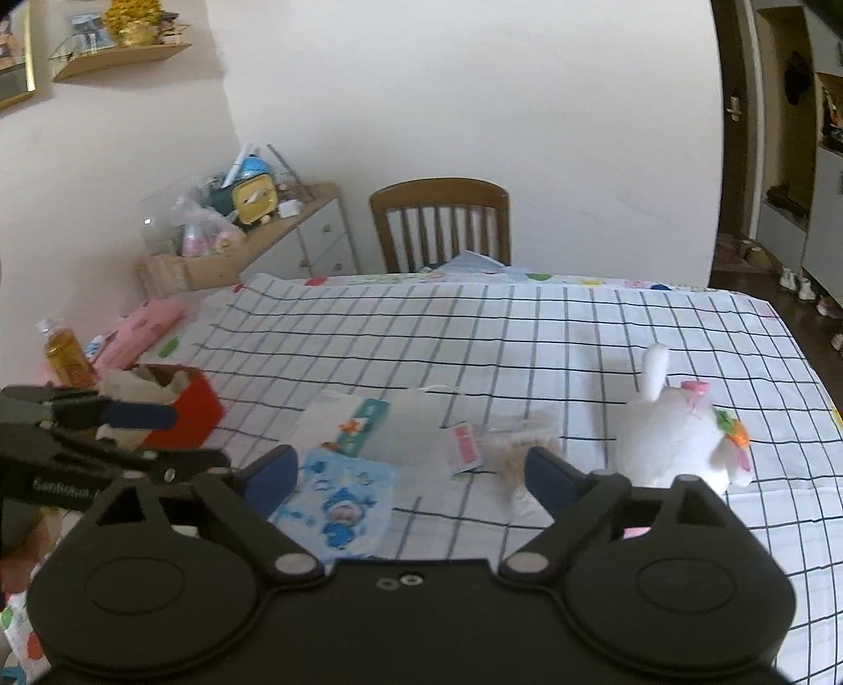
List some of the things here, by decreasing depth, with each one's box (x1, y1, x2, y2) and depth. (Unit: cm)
wooden chair: [370, 178, 511, 273]; 117.7 cm
white drawer cabinet: [299, 200, 346, 263]; 114.8 cm
clear plastic packet: [172, 196, 245, 257]; 85.2 cm
pink pouch: [93, 299, 185, 376]; 68.0 cm
red box: [143, 365, 224, 449]; 40.9 cm
clear plastic packet: [476, 412, 563, 518]; 33.7 cm
blue cartoon plastic bag: [269, 448, 395, 564]; 28.8 cm
white plush toy: [610, 345, 753, 495]; 22.6 cm

